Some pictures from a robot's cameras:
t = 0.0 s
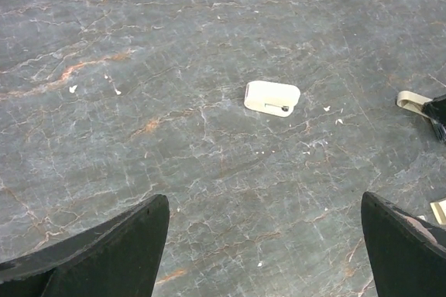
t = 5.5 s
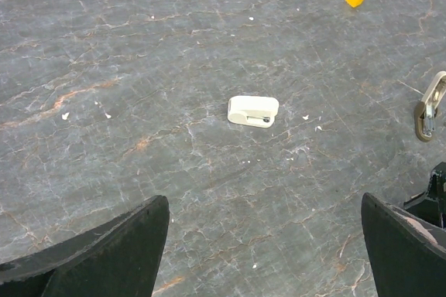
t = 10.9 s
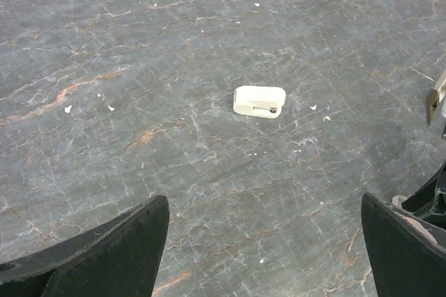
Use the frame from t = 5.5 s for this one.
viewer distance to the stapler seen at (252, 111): 17 in.
